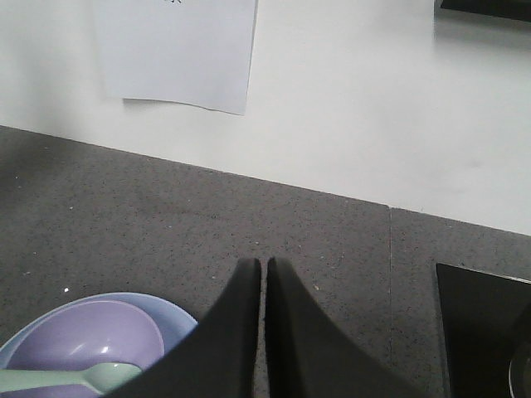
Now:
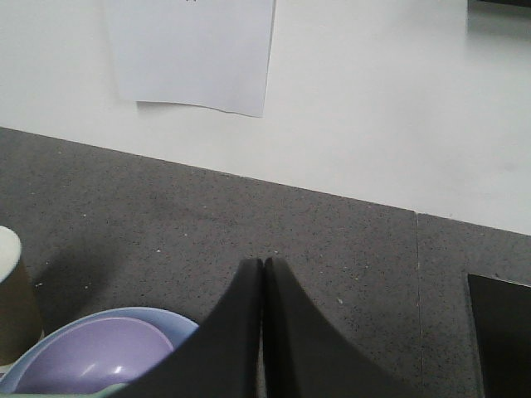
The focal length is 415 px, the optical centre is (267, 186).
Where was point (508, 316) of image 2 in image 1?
[471, 301]
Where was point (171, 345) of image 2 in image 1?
[156, 327]
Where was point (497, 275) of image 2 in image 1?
[463, 264]
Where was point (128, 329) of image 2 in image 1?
[114, 312]
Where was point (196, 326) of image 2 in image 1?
[179, 309]
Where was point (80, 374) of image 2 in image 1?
[69, 353]
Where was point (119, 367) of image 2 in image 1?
[106, 347]
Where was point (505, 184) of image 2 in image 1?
[471, 180]
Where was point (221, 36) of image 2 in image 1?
[205, 36]
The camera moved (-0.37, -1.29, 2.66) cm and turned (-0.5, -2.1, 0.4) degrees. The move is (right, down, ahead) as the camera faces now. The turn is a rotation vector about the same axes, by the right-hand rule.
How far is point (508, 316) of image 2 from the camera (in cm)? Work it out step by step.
Match in image 1: (471, 301)
Lens distortion: small
Corrected for the turn = (471, 301) rotated by (0.5, 2.1, -0.4) degrees = (491, 298)
Shift in y = 298 - 316 = -18 px
Pixels from centre = 298 - 186 = 112 px
Depth = (focal length * move down - pixels from centre * move ahead) / shift = (415 * (-1.29) - 112 * 2.66) / (-18) = (-535.35 - 297.92) / (-18) = -833.27 / (-18) = 46.3 cm
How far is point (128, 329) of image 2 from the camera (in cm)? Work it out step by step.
Match in image 1: (114, 312)
Lens distortion: small
Corrected for the turn = (114, 312) rotated by (0.5, 2.1, -0.4) degrees = (132, 307)
Shift in y = 307 - 329 = -22 px
Pixels from centre = 307 - 186 = 121 px
Depth = (focal length * move down - pixels from centre * move ahead) / shift = (415 * (-1.29) - 121 * 2.66) / (-22) = (-535.35 - 321.86) / (-22) = -857.21 / (-22) = 39.0 cm
